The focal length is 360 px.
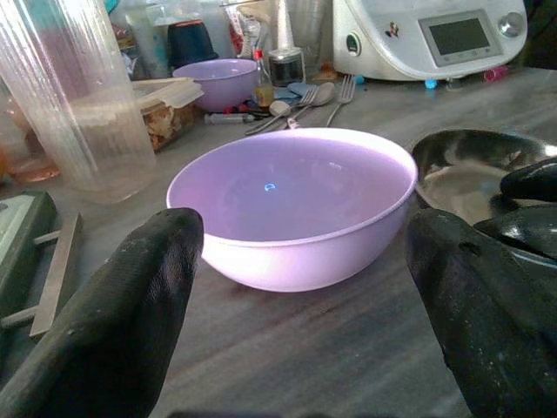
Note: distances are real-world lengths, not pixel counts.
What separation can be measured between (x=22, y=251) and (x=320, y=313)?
0.711 feet

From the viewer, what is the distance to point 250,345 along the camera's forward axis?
176 millimetres

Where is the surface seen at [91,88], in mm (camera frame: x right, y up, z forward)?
(-159, 100, 294)

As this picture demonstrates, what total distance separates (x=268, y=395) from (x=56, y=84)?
0.277 meters

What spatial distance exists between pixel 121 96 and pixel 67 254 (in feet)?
0.504

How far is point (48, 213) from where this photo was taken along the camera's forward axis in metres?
0.316

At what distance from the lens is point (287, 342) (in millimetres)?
174

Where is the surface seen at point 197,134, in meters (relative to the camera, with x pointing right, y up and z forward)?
(-0.116, 0.100, 0.484)

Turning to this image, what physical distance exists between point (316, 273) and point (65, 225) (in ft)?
0.733

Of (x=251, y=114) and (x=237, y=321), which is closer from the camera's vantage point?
(x=237, y=321)

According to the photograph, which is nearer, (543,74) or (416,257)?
(416,257)

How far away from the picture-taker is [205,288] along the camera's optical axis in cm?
21.5

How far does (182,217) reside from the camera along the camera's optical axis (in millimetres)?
91

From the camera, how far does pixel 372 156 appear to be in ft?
0.753

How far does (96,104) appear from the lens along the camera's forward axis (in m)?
0.300

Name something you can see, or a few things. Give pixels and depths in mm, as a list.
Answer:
- purple bowl [292, 199]: 247 mm

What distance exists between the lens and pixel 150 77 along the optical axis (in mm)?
631

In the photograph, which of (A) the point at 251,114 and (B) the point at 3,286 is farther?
(A) the point at 251,114
